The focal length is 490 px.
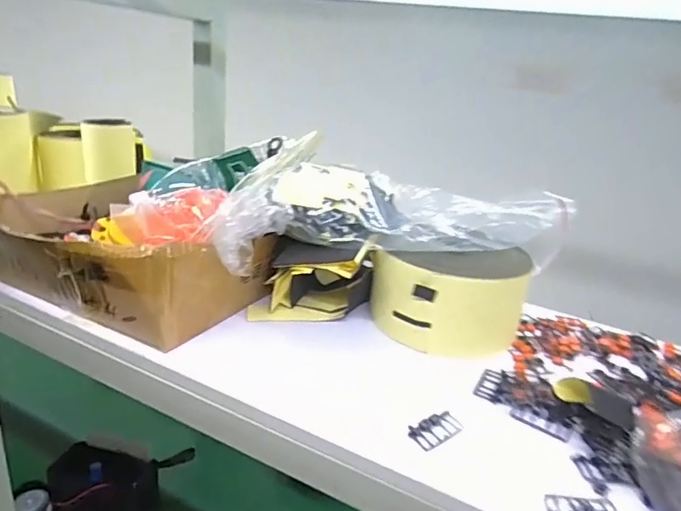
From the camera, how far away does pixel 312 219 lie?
1.827 feet

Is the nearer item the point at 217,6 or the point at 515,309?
the point at 515,309

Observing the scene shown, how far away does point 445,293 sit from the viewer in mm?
522

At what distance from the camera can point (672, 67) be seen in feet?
3.92

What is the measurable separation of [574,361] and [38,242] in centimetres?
58.9

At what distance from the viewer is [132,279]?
482 mm

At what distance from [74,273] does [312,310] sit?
0.852ft

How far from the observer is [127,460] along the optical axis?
0.97 meters

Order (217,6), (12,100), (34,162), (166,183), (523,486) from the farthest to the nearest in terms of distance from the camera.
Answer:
(12,100)
(34,162)
(217,6)
(166,183)
(523,486)

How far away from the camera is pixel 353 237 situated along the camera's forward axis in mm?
569

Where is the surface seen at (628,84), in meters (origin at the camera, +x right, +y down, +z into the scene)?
(0.808, -0.481, 1.351)

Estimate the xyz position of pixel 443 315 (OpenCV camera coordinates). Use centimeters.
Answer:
(11.3, 6.5, 53.4)

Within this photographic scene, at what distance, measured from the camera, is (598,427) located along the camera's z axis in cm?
44.1

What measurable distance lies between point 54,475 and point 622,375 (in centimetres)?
95.0

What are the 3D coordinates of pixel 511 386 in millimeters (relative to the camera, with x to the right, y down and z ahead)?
(173, 132, 491)

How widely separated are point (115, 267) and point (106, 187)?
287 mm

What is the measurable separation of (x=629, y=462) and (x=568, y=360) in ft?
0.56

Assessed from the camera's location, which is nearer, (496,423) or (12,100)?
(496,423)

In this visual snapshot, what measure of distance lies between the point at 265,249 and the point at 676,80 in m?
1.19

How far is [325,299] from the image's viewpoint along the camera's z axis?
61.8 centimetres

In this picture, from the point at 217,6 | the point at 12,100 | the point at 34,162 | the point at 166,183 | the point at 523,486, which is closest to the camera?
the point at 523,486

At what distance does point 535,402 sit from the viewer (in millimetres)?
472
